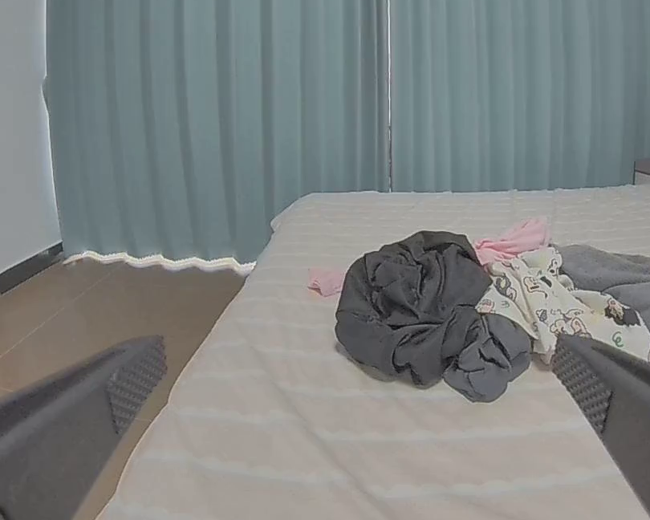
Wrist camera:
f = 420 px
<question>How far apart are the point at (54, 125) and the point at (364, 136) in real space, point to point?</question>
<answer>The estimated distance from the point at (364, 136) to the point at (54, 125) is 5.1ft.</answer>
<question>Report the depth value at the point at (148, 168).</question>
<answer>The point at (148, 168) is at a depth of 6.1ft.</answer>
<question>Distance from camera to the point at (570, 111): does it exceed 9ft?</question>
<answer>no</answer>
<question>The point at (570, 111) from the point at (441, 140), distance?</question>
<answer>Taking depth into account, the point at (570, 111) and the point at (441, 140) are 2.1ft apart.</answer>
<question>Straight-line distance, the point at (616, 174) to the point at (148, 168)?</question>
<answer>Going straight from the point at (616, 174) to the point at (148, 168) covers 7.4ft.</answer>
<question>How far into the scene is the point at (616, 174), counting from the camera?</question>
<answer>The scene depth at the point at (616, 174) is 5.6ft.</answer>
